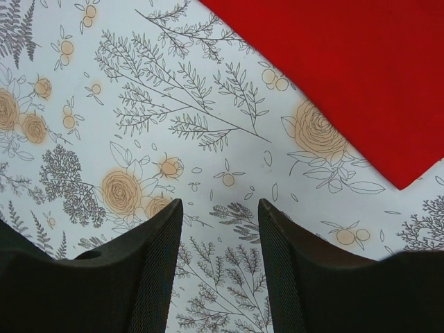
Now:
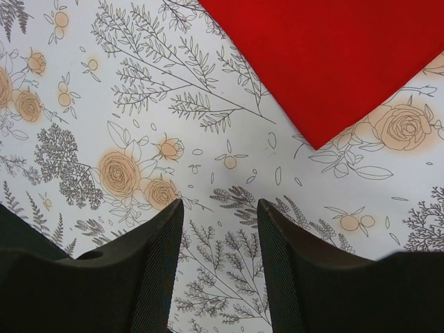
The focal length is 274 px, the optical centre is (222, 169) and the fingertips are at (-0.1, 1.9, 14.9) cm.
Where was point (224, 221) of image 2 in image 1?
[224, 237]
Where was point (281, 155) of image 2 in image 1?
[277, 172]
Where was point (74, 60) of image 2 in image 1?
[78, 84]
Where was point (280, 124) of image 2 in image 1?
[275, 143]
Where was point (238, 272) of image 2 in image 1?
[239, 287]
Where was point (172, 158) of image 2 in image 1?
[172, 176]
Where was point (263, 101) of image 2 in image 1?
[258, 121]
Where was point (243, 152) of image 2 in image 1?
[241, 170]
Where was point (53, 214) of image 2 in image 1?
[57, 233]
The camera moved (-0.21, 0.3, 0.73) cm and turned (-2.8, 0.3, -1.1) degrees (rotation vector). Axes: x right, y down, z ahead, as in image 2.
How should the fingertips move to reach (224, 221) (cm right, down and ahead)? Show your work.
Match in image 1: (224, 237)
Lens distortion: small
Without the rotation = (224, 237) rotated by (2.8, -0.3, 1.1) degrees = (221, 223)
Disparity in x = 221 - 224 = -3 px, too small to triangulate
Depth ≈ 20.6 cm
Right of the camera = (x - centre x) * depth / focal length = (224 - 222) * 20.6 / 274 = 0.2 cm
Down from the camera = (y - centre y) * depth / focal length = (221 - 169) * 20.6 / 274 = 3.9 cm
From the fingertips = (right, down, depth) - fingertips = (0.2, 3.9, 20.6) - (-0.1, 1.9, 14.9) = (0.3, 2.0, 5.7) cm
Is that point where the fingertips would close? no
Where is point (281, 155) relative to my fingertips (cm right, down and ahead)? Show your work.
Match in image 1: (277, 172)
Lens distortion: small
Without the rotation = (277, 172) rotated by (2.8, -0.3, 1.1) degrees = (276, 160)
Disparity in x = 276 - 281 = -5 px, too small to triangulate
Depth ≈ 18.2 cm
Right of the camera = (x - centre x) * depth / focal length = (281 - 222) * 18.2 / 274 = 3.9 cm
Down from the camera = (y - centre y) * depth / focal length = (155 - 169) * 18.2 / 274 = -0.9 cm
From the fingertips = (right, down, depth) - fingertips = (3.9, -0.9, 18.2) - (-0.1, 1.9, 14.9) = (4.0, -2.8, 3.3) cm
Is that point where the fingertips would close? no
